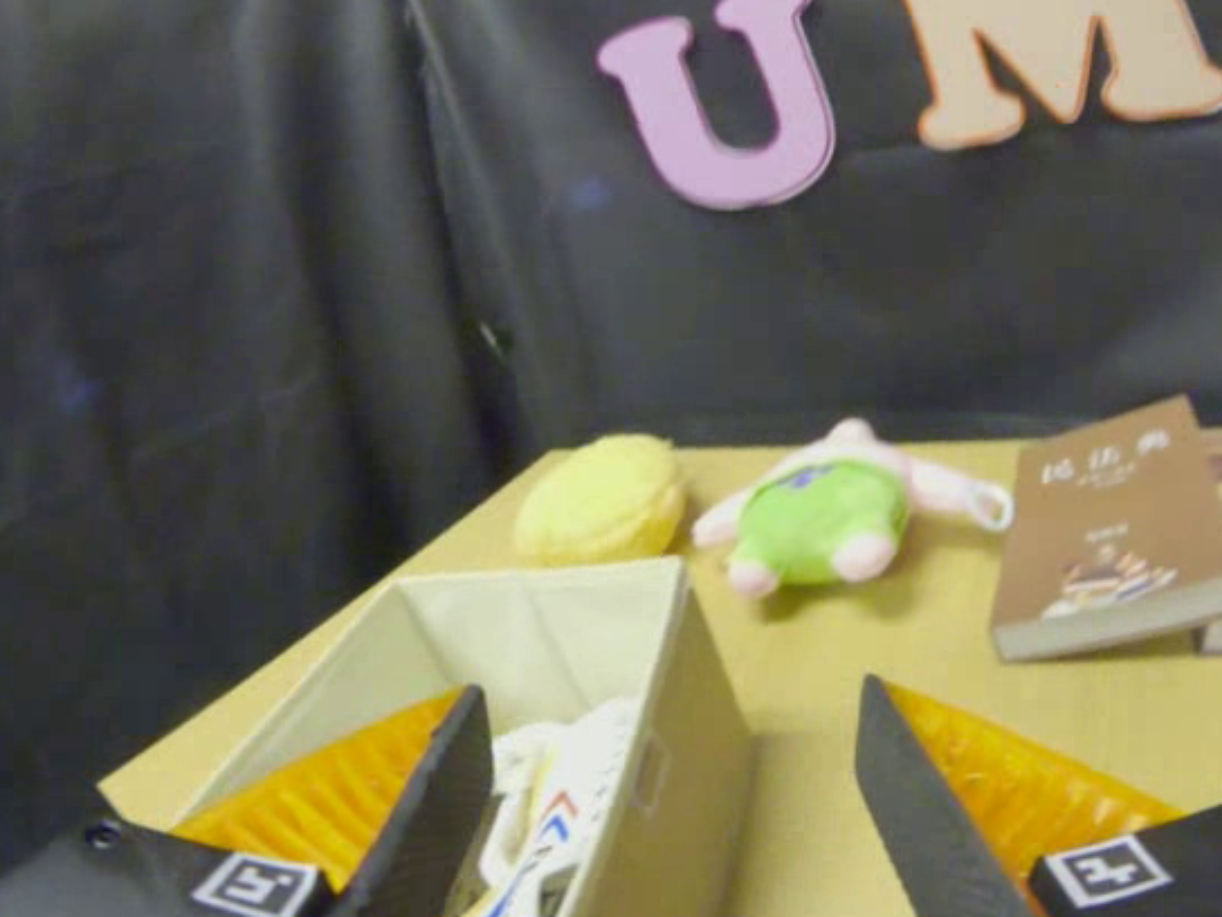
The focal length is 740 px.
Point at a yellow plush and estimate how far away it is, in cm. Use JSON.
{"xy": [600, 497], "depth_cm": 65.7}
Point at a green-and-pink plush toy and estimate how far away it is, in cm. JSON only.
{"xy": [830, 513], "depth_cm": 53.0}
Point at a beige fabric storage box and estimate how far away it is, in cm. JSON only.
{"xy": [681, 799], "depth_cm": 27.9}
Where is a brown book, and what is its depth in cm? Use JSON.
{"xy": [1110, 527], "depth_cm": 45.3}
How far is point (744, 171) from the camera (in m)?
0.91
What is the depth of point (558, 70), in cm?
96.0
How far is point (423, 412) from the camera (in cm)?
105.1
